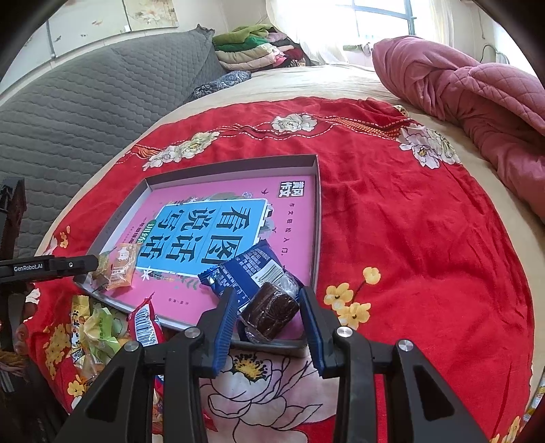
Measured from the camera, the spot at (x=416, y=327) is 119 mm away.
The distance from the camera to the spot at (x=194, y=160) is 362 mm.
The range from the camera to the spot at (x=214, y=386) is 125 mm.
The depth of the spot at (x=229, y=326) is 93 mm.
